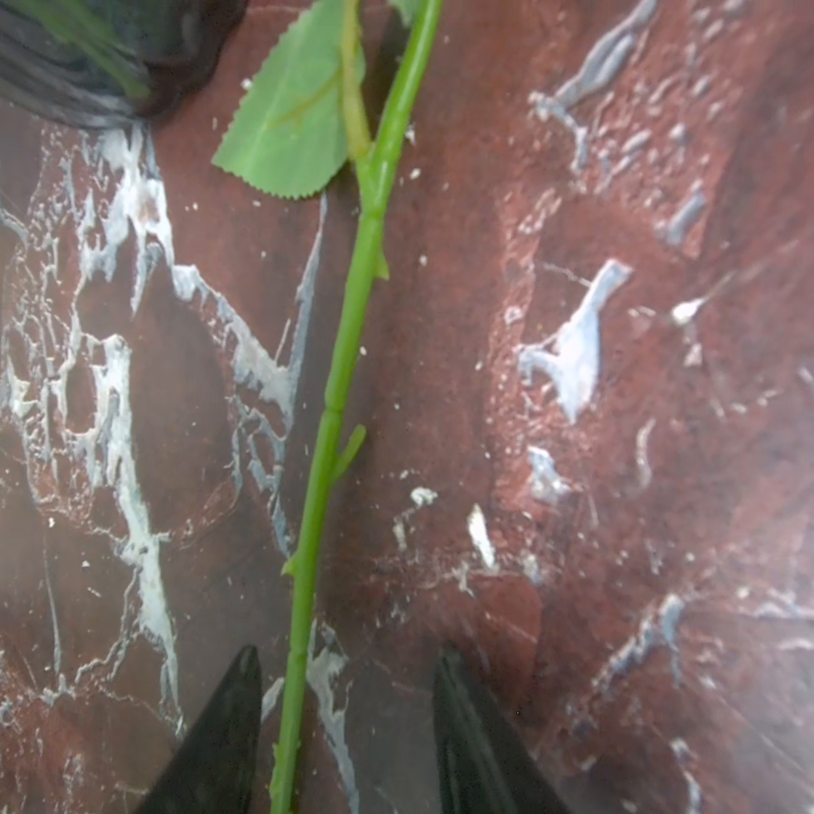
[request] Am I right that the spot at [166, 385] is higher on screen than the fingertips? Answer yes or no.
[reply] Yes.
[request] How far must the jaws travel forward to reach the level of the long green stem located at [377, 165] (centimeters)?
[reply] About 3.2 cm, forward only.
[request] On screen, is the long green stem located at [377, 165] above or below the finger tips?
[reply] The long green stem located at [377, 165] appears above the finger tips in the photo.
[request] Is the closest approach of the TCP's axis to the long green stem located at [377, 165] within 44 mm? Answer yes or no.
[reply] No
